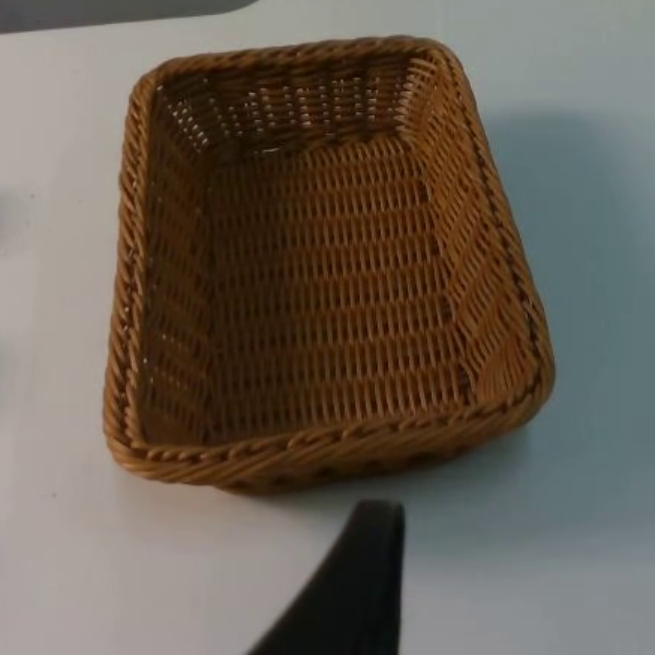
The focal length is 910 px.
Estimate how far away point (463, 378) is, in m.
0.477
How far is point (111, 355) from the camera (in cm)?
41.5
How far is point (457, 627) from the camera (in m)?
0.396
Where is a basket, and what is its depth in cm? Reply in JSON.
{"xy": [328, 314], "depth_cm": 50.8}
